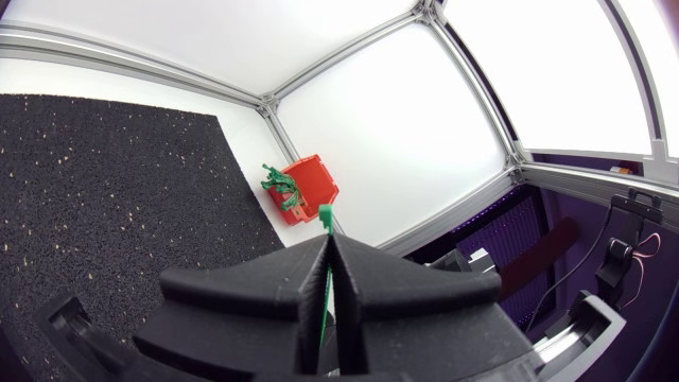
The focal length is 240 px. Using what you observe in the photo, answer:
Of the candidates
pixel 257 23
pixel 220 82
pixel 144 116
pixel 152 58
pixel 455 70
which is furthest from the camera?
pixel 455 70

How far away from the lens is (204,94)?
1.820 ft

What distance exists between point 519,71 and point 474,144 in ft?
1.120

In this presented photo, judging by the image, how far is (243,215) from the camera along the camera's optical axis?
0.454 meters

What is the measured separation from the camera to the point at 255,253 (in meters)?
0.421

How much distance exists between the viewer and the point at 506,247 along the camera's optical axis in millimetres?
2246

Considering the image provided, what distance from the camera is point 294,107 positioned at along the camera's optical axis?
898 millimetres

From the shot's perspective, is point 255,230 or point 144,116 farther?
point 255,230

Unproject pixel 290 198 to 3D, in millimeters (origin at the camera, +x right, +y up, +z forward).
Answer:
(-91, -60, 548)

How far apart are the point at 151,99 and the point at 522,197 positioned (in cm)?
323.4

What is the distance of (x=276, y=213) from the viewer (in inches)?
23.77

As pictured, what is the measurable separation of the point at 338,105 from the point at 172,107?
59.1cm

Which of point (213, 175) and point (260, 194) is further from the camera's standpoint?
point (260, 194)

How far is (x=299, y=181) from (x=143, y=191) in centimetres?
54.5

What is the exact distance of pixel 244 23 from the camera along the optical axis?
18.10 inches

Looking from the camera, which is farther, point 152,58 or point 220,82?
point 220,82

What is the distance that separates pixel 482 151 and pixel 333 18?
702mm

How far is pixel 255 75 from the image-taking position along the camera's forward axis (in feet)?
2.323

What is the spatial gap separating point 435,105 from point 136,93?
2.919 feet

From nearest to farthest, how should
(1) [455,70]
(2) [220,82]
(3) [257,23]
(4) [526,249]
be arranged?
(3) [257,23] → (2) [220,82] → (1) [455,70] → (4) [526,249]

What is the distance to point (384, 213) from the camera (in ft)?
2.866

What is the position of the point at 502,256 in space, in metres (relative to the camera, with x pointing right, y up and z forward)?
(2.113, -1.017, 2.260)

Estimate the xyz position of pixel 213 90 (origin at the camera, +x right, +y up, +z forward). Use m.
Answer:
(-0.319, 0.227, 0.582)
